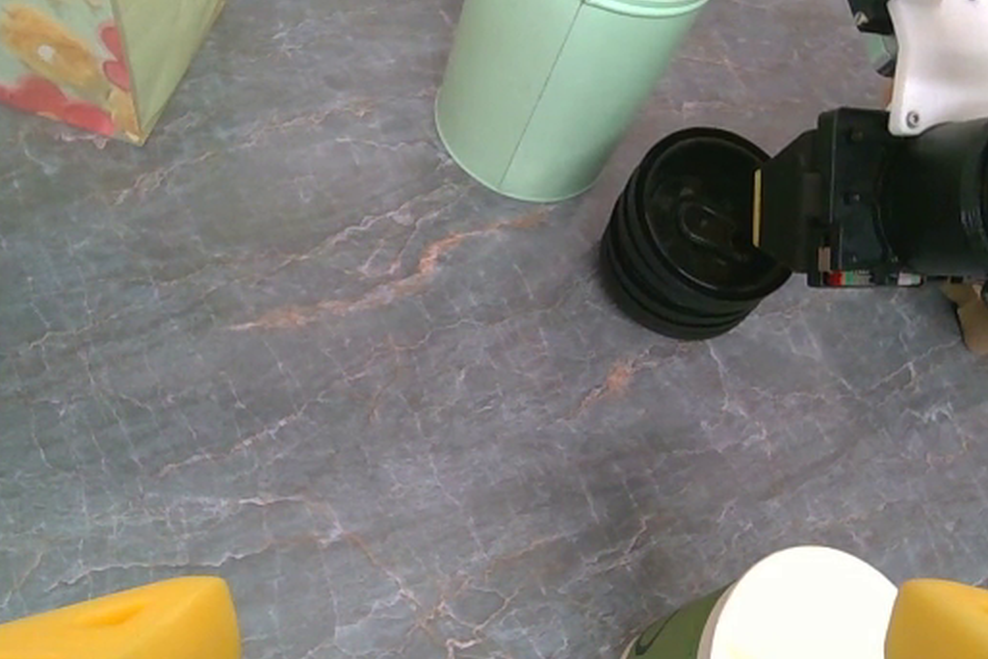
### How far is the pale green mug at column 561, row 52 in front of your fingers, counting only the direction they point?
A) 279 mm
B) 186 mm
A

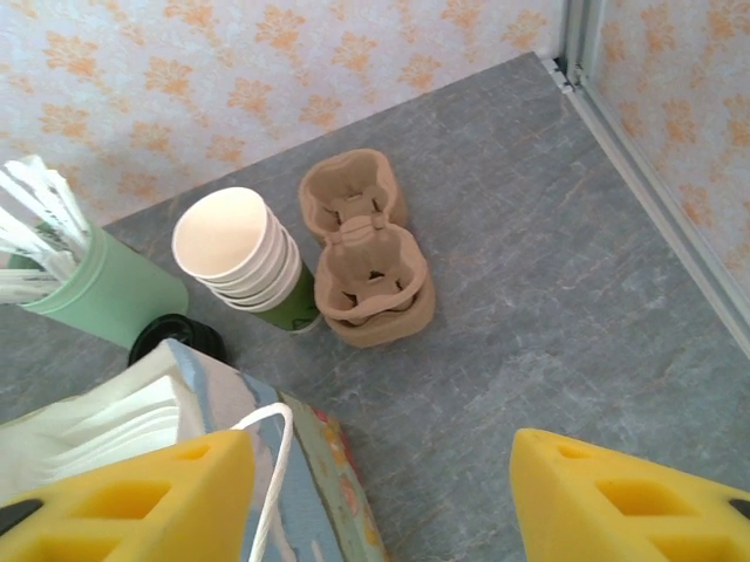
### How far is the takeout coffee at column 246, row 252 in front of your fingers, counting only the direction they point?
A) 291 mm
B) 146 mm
A

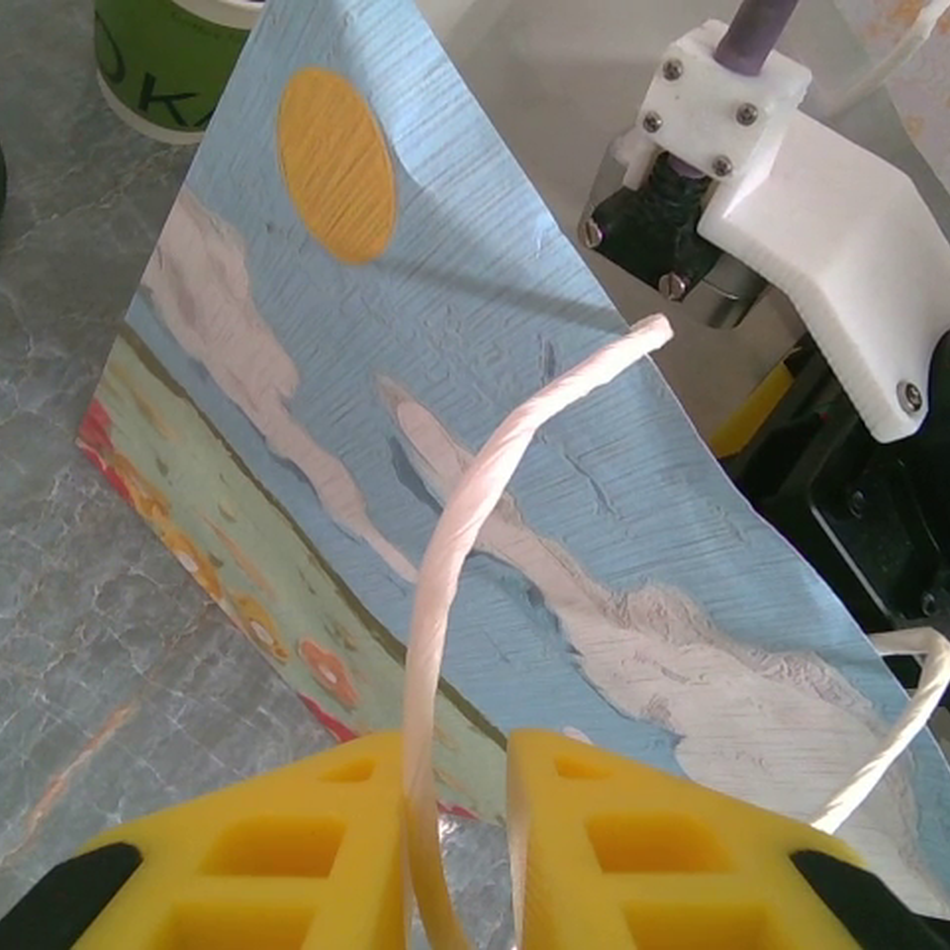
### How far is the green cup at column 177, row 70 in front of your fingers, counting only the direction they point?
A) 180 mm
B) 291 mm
B

